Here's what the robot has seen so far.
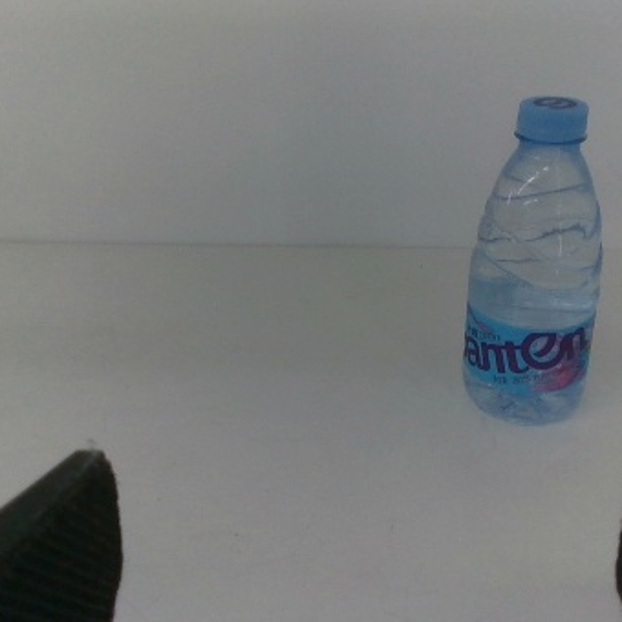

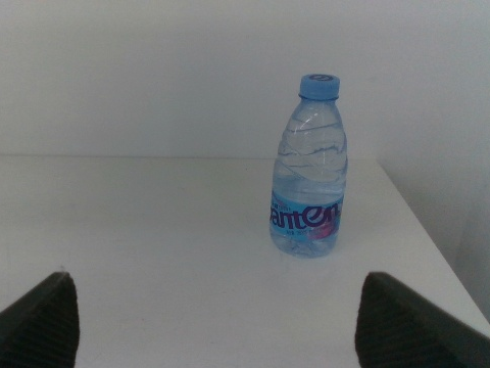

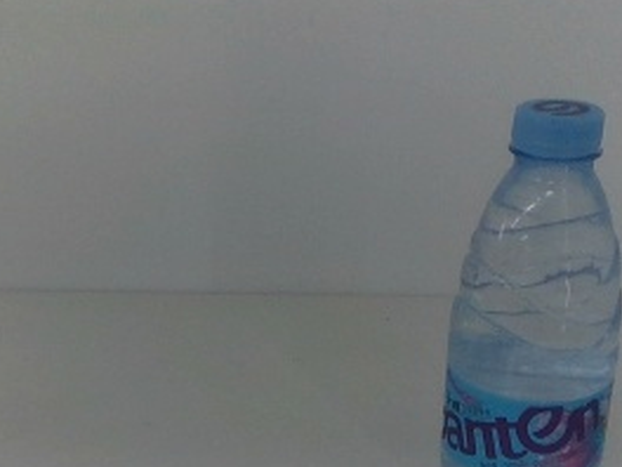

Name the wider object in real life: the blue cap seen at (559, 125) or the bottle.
The bottle
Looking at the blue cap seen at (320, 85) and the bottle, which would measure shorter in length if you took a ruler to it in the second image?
The blue cap
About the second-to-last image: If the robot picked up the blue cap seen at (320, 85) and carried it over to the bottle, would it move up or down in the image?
Down
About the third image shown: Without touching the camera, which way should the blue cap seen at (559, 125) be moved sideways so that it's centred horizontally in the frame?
Left
